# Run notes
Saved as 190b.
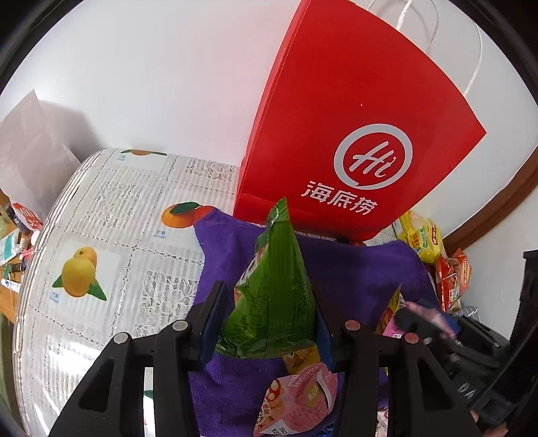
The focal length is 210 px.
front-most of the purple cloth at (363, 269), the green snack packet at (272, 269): green snack packet
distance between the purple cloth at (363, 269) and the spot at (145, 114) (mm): 400
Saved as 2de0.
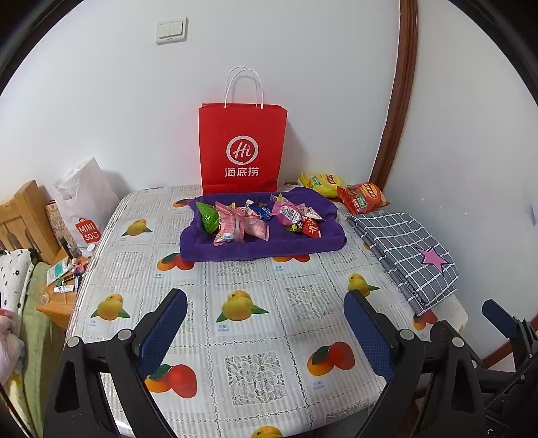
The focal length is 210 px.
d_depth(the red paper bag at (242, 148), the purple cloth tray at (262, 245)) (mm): 98
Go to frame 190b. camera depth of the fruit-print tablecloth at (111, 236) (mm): 204
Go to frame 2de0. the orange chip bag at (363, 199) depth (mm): 607
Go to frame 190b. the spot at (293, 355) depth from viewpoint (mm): 169
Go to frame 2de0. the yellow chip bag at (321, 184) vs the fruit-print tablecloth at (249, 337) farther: yellow chip bag
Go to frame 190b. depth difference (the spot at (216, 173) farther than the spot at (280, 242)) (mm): 233
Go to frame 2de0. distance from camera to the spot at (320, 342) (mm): 293
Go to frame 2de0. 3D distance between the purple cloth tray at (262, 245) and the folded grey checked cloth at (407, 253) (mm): 375
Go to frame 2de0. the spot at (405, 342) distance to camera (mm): 61
